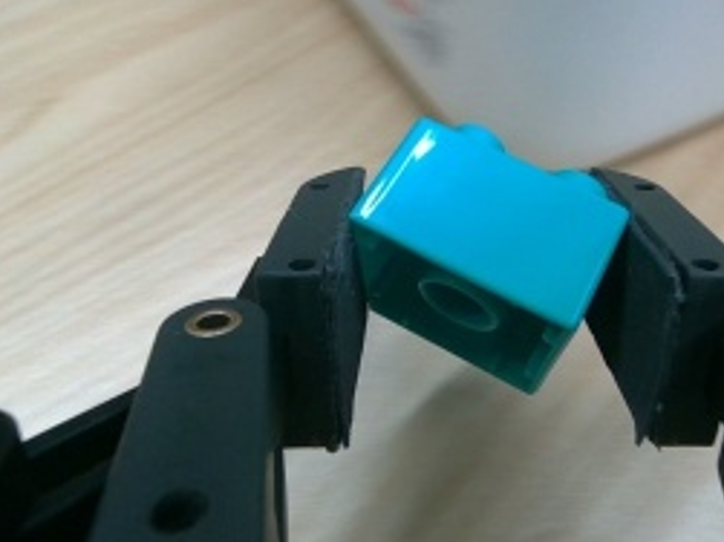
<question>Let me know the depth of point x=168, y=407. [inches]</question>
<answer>Somewhere near 2.5 inches.</answer>
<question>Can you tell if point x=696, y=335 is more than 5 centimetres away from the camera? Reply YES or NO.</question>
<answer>YES</answer>
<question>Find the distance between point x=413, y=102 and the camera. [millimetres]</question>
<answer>That's 176 millimetres.</answer>
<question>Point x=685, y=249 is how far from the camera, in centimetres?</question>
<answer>Point x=685, y=249 sits about 7.8 centimetres away.</answer>
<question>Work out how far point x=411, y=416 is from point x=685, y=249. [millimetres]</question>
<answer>Roughly 69 millimetres in a straight line.</answer>
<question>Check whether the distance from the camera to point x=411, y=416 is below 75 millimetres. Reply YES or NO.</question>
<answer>NO</answer>
